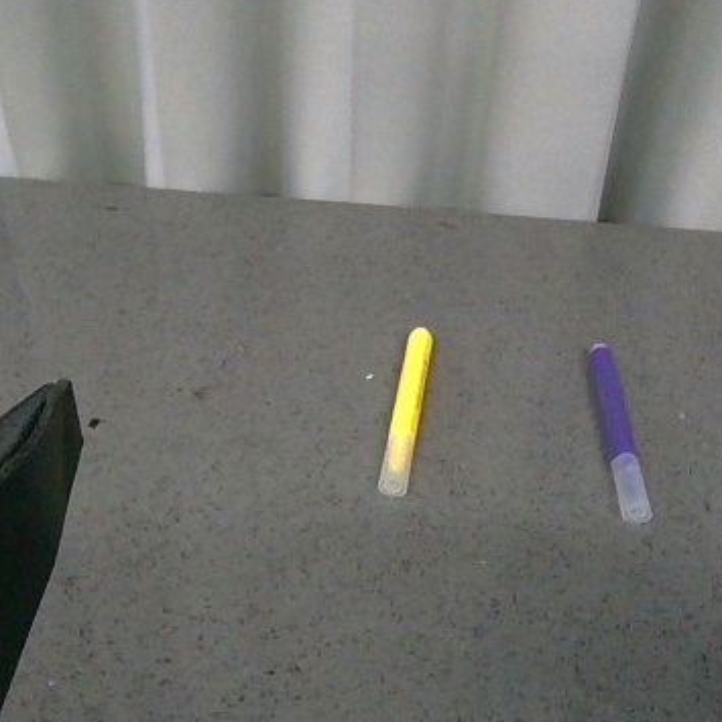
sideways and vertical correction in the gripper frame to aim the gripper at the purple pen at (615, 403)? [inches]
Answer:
Right: 6.5 inches, then down: 10.0 inches.
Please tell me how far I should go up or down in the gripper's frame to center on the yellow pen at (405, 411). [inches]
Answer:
Down: 9.8 inches.
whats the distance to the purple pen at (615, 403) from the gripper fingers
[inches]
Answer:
About 16.6 inches.
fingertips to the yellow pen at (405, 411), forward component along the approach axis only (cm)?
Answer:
About 28.1 centimetres.
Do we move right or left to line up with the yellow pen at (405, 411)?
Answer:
Right.
